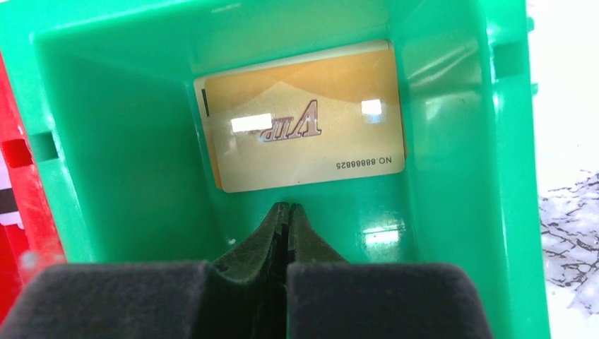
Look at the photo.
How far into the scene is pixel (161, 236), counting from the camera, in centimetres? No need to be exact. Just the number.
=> 11
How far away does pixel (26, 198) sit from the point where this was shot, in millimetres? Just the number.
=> 81
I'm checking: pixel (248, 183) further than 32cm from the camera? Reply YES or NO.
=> NO
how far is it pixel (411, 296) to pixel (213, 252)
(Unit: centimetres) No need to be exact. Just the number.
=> 13
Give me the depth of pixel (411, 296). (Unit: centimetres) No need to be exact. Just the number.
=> 3
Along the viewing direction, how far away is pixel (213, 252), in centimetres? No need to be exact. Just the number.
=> 15
